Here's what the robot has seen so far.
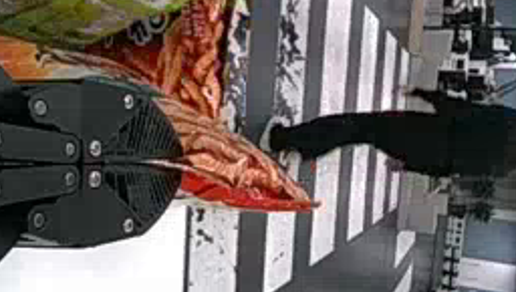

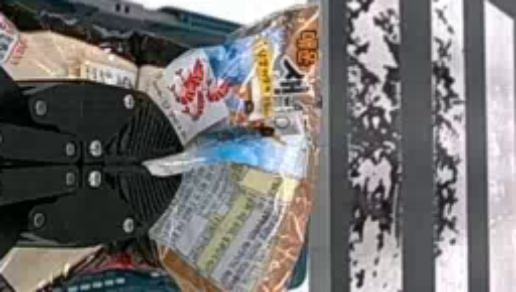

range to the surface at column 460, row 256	8 feet
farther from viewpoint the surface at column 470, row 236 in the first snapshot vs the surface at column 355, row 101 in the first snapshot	the surface at column 470, row 236 in the first snapshot
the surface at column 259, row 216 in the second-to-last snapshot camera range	8 feet
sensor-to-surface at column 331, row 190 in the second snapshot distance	6 feet
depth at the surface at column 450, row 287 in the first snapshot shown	44 feet
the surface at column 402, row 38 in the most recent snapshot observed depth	7 feet
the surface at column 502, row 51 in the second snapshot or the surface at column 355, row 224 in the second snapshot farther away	the surface at column 502, row 51 in the second snapshot
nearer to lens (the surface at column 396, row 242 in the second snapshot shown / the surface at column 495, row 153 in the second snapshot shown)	the surface at column 396, row 242 in the second snapshot shown
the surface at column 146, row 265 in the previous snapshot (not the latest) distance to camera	2 feet
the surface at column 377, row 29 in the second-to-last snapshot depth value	15 feet
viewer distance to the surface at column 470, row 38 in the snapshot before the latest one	27 feet
